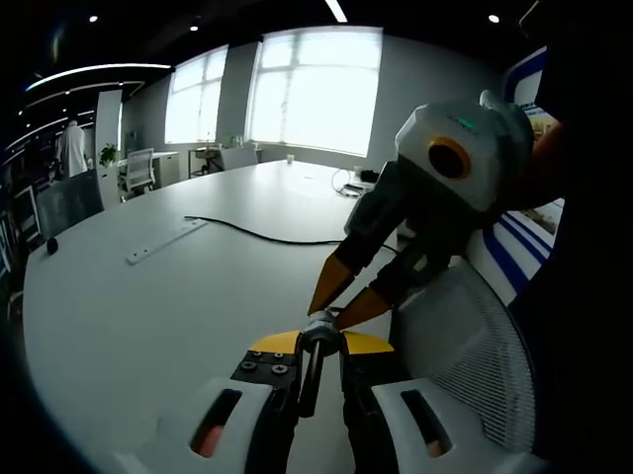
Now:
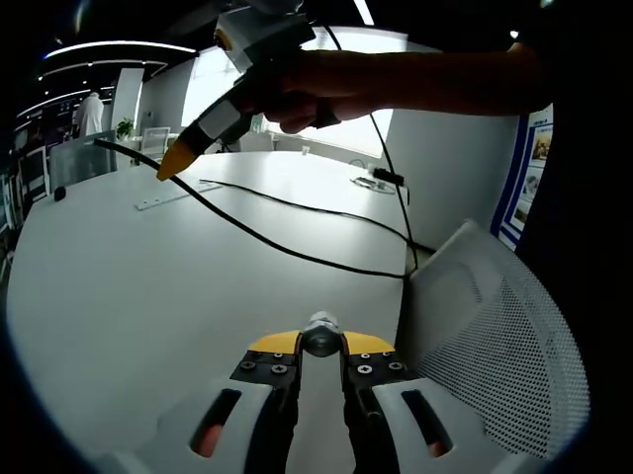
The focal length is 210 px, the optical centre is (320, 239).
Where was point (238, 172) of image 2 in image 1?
[224, 199]
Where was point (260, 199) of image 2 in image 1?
[247, 237]
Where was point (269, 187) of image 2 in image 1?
[256, 213]
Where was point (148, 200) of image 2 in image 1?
[138, 252]
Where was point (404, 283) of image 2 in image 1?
[393, 315]
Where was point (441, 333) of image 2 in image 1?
[425, 372]
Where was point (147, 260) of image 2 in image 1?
[150, 325]
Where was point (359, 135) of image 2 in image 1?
[343, 136]
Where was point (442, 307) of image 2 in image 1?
[427, 346]
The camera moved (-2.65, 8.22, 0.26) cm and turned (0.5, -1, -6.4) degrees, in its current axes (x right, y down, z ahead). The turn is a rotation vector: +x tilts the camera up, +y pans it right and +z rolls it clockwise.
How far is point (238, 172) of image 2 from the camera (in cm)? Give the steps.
In image 1: (224, 199)
Lens distortion: too large to triangulate
Depth by eye ≈ 80.5 cm
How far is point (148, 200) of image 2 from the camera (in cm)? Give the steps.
In image 1: (138, 252)
Lens distortion: too large to triangulate
Depth by eye ≈ 40.9 cm
